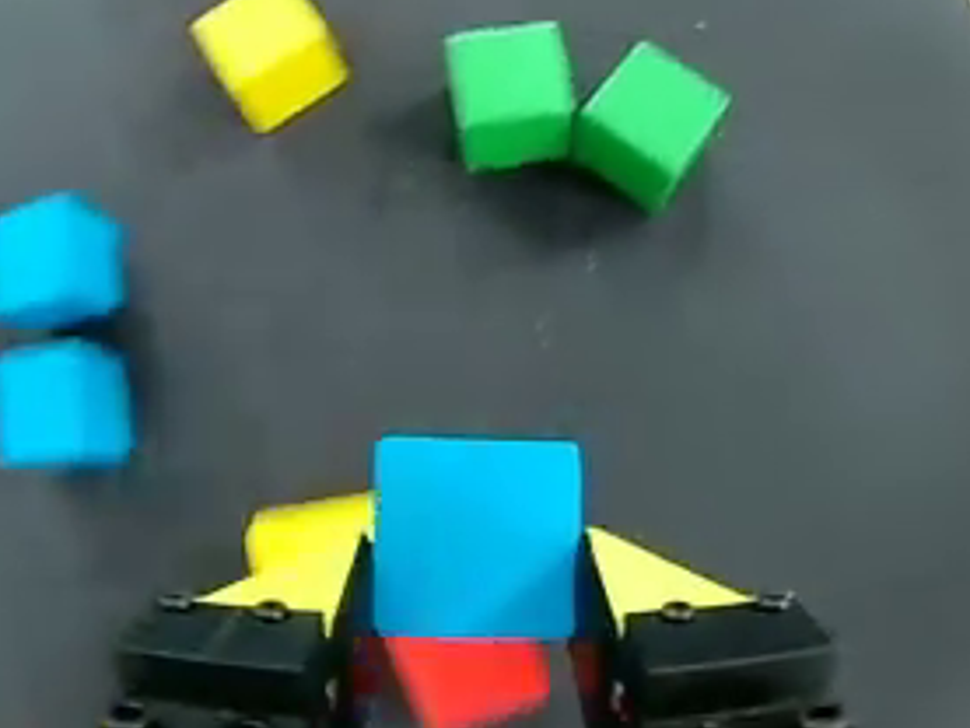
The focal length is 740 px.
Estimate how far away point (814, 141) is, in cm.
21.9
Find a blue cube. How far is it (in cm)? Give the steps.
Pixel: (481, 516)
Endpoints: (376, 539), (579, 539)
Apparent size = 579 − 376 = 203 px
Physical size ≈ 2.9 cm
Depth = focal length × physical size ÷ apparent size = 740 × 2.9 ÷ 203 = 10.6 cm
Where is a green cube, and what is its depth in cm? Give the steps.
Pixel: (653, 120)
Endpoints: (598, 91), (694, 155)
Apparent size = √((694 − 598)² + (155 − 91)²) = 115 px
Physical size ≈ 3.1 cm
Depth = focal length × physical size ÷ apparent size = 740 × 3.1 ÷ 115 = 19.9 cm
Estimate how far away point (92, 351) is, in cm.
19.0
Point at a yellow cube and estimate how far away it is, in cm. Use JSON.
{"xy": [271, 50], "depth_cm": 20.0}
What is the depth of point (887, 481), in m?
0.189
